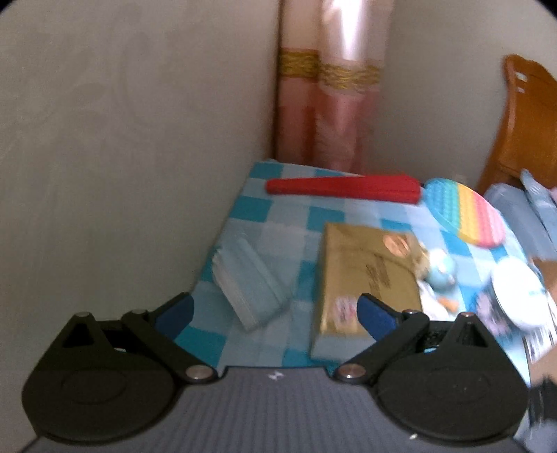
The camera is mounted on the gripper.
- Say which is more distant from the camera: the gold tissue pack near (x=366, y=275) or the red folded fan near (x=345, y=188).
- The red folded fan
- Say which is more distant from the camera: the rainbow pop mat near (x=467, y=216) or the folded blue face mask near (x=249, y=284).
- The rainbow pop mat
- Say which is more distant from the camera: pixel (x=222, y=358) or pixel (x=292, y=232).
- Pixel (x=292, y=232)
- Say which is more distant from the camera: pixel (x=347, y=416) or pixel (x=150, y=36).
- Pixel (x=150, y=36)
